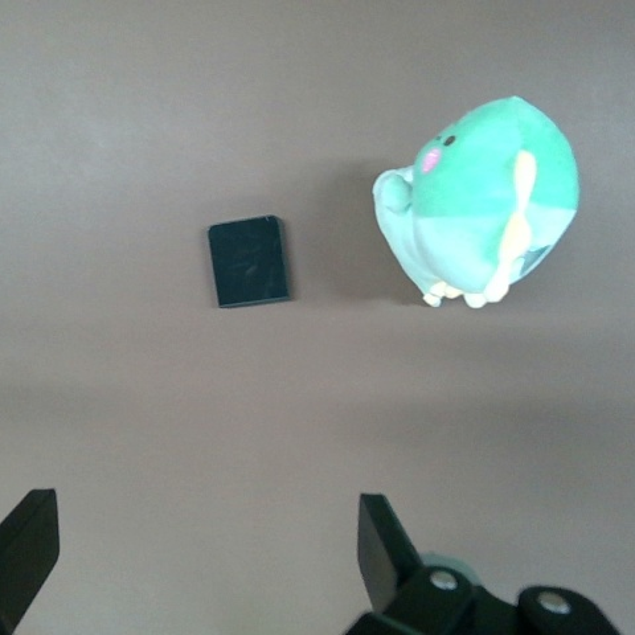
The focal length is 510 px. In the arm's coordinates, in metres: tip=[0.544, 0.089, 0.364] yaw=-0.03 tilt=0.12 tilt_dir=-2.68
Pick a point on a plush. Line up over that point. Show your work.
Plush: pixel (479, 203)
Spot straight below the gripper: (270, 316)
Gap right in the picture ≈ 0.142 m
Gap up in the picture ≈ 0.101 m
Picture right, in the arm's axes = (cos(yaw), sin(yaw)) = (cos(-0.03), sin(-0.03)) = (1.000, -0.030)
Picture up, in the arm's axes = (-sin(yaw), cos(yaw)) = (0.030, 1.000)
Move = gap right × picture right + gap up × picture up = 0.142 × (1.000, -0.030) + 0.101 × (0.030, 1.000) = (0.145, 0.097) m
Goal = tip + move = (0.544, 0.089) + (0.145, 0.097) = (0.689, 0.186) m
Length of the move = √(0.145² + 0.097²) = 0.174 m
Lined up to begin with (within 0.02 m)? 0.174 ≥ 0.02, so no
